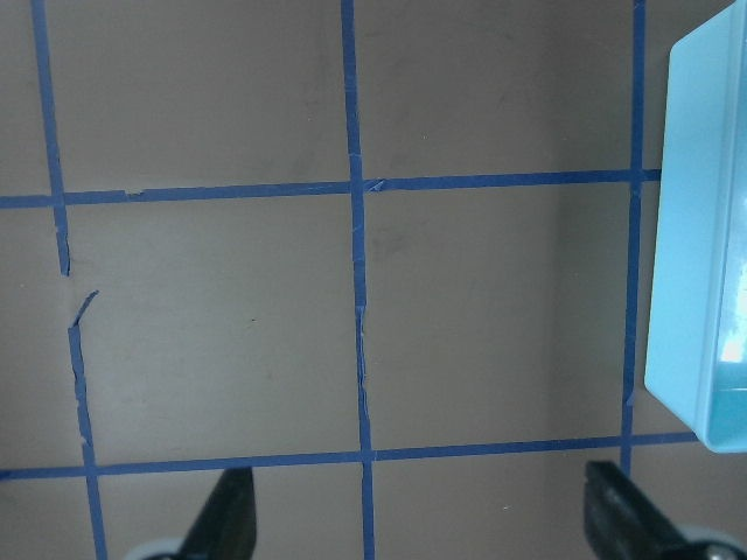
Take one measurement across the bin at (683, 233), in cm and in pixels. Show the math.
Actual size ≈ 30.3 cm
Edges: (695, 29), (695, 434)
Size in pixels = 434 − 29 = 405 px
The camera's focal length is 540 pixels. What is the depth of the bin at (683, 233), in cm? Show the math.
Depth = focal length × actual size ÷ size in pixels = 540 × 30.3 ÷ 405 = 40.4 cm
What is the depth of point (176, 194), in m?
0.449
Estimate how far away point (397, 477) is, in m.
0.495
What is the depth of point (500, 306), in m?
0.474
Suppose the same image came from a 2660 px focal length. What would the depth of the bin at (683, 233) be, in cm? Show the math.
Depth = focal length × actual size ÷ size in pixels = 2660 × 30.3 ÷ 405 = 199.0 cm
